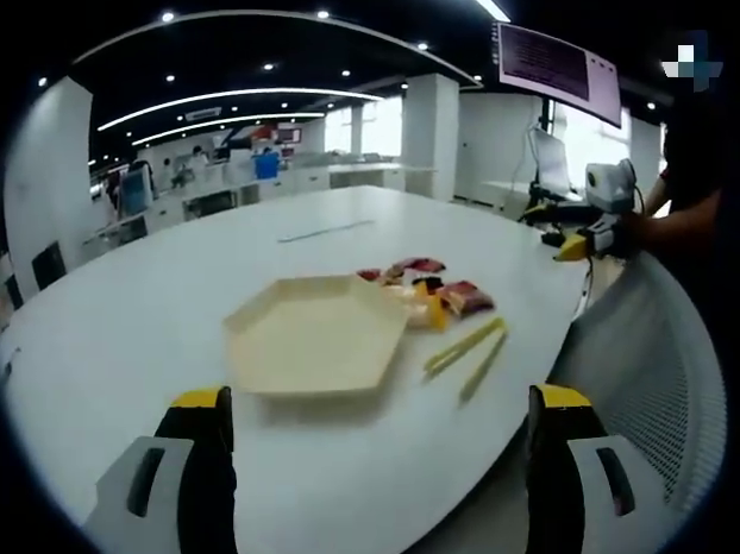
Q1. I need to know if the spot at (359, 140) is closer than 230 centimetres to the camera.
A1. Nope

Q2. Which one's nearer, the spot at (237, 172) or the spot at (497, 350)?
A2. The spot at (497, 350)

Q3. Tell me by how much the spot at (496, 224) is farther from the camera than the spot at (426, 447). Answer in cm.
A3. 59.5 centimetres

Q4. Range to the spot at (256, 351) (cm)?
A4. 25.2 centimetres

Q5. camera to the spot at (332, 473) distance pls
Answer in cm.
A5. 14.6 centimetres

